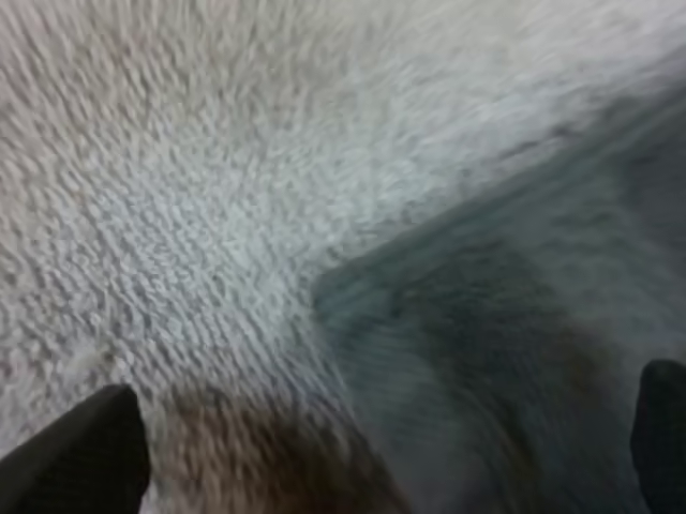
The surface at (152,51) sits 13 centimeters from the camera.
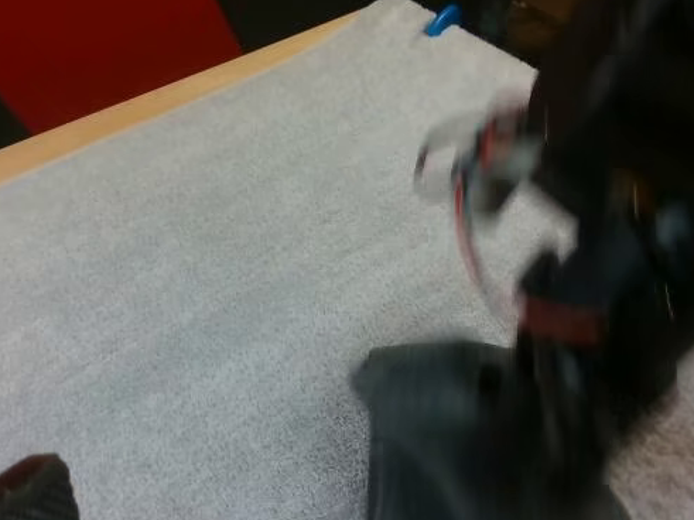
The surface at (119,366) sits 53 centimeters from the camera.
